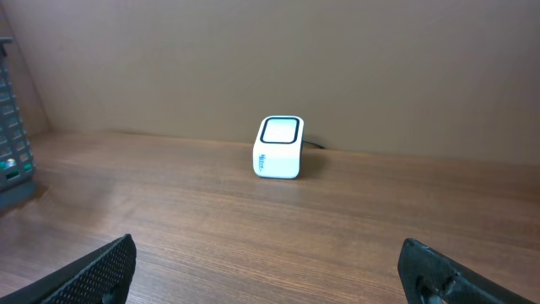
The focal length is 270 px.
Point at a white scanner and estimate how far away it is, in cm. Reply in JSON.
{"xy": [278, 142], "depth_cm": 52.4}
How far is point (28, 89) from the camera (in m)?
0.866
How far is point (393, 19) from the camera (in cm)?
49.3
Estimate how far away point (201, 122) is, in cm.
72.9
